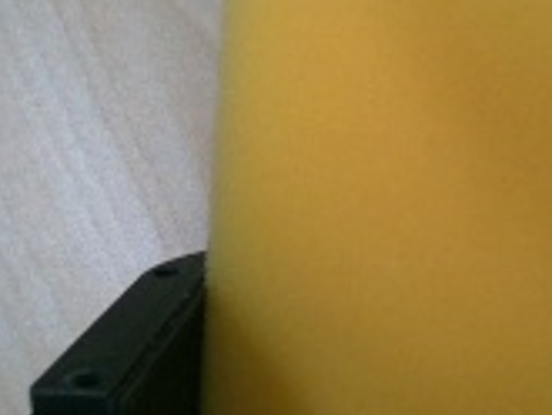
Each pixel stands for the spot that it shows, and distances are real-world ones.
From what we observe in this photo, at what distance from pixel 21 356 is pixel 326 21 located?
0.266ft

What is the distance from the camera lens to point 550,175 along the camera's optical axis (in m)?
0.078

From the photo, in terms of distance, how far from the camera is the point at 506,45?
80mm

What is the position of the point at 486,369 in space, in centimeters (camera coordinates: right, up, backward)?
(2.3, -1.8, -7.6)

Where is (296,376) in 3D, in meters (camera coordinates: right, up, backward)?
(0.002, -0.019, -0.082)

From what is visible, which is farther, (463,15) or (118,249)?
(118,249)

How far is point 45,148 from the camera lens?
0.135 meters

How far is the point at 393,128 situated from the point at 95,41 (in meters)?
0.072

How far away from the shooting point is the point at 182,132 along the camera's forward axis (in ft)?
0.426

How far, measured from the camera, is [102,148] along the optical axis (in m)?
0.133

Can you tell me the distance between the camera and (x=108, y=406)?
0.066 metres

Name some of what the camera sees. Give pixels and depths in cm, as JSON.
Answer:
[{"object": "sponge", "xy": [503, 256], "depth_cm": 7.8}]

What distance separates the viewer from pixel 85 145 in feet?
0.438

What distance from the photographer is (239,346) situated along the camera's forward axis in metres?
0.084

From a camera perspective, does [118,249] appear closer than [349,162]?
No
